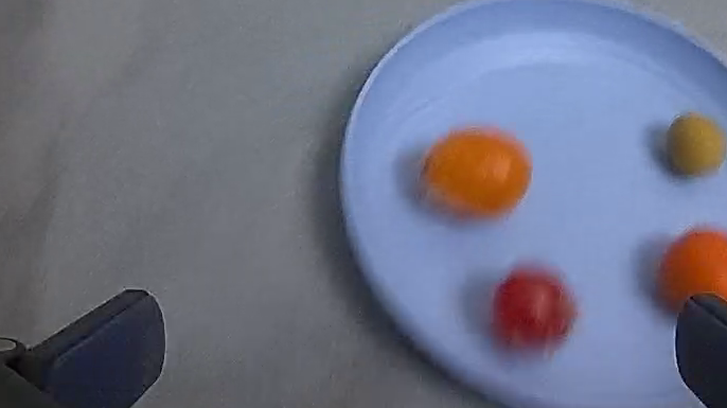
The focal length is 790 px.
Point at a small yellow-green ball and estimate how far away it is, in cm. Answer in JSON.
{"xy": [695, 144], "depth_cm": 32.6}
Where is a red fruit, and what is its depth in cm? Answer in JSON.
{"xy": [531, 308], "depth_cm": 27.1}
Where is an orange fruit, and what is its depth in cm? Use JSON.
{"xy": [478, 171], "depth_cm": 29.8}
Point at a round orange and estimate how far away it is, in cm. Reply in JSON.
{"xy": [706, 268], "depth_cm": 28.2}
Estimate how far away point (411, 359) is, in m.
0.28
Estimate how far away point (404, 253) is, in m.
0.29
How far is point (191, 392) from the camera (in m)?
0.26
